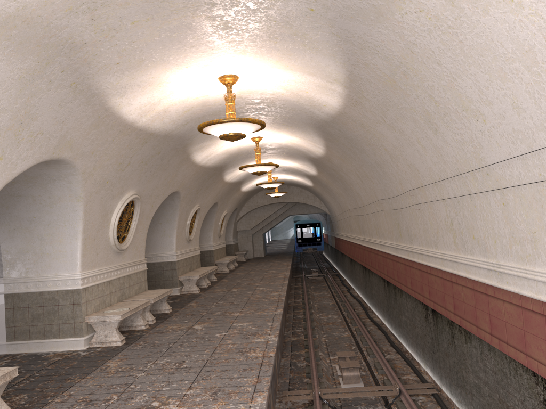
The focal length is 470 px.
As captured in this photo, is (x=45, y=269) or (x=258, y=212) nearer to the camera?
(x=45, y=269)

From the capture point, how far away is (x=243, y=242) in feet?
91.2

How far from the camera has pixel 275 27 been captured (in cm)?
517

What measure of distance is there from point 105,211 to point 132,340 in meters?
2.29

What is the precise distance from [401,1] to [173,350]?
569 centimetres

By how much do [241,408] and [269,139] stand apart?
8348 millimetres

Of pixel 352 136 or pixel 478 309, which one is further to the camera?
pixel 352 136

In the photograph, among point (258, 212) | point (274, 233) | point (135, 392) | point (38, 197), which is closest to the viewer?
point (135, 392)

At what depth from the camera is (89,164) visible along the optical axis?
23.2ft

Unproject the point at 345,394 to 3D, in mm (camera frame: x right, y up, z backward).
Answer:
(1134, -2962, -7369)

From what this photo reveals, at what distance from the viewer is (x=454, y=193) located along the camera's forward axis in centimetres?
562

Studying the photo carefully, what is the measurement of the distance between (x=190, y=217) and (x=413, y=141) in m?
9.83

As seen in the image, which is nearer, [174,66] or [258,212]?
[174,66]

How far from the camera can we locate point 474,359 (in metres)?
5.99

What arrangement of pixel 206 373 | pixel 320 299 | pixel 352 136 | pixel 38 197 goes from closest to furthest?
1. pixel 206 373
2. pixel 38 197
3. pixel 352 136
4. pixel 320 299

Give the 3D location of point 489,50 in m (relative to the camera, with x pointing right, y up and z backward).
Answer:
(1.53, 1.09, -3.34)

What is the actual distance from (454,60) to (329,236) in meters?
27.3

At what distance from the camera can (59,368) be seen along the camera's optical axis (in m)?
6.58

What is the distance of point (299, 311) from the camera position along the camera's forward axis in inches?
601

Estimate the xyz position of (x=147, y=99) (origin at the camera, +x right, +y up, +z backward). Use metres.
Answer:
(-1.82, 1.52, -6.87)

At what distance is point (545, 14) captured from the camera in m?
2.66

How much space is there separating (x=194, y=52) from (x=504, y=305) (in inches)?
179

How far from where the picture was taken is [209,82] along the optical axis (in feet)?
23.3
